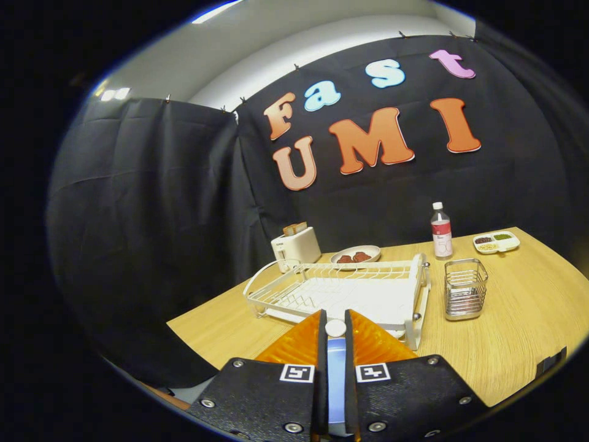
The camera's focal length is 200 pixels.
| the point at (207, 110) depth estimate (inches) | 44 |
| measured depth of the point at (362, 218) (inches) | 34 |
| the point at (473, 178) depth estimate (inches) | 21 |
| closer: the point at (184, 189) or the point at (253, 204) | point at (184, 189) |
| the point at (273, 88) camera range (inches) | 40 |
